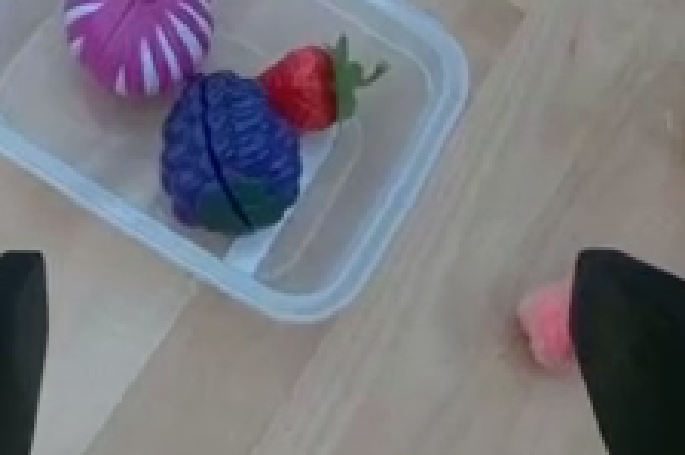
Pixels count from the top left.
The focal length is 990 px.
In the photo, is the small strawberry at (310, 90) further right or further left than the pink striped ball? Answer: right
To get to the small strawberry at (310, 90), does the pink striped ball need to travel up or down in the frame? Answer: down
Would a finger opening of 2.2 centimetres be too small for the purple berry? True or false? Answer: true
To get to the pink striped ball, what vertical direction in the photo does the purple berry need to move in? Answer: up
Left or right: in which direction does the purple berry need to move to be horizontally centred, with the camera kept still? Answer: right
